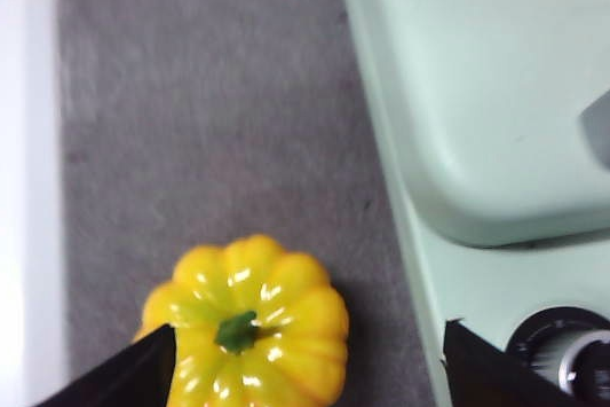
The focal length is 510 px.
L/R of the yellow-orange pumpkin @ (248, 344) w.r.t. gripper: Left.
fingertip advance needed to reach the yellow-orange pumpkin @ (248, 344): 4.7cm.
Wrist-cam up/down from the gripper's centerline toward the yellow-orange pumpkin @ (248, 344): Down.
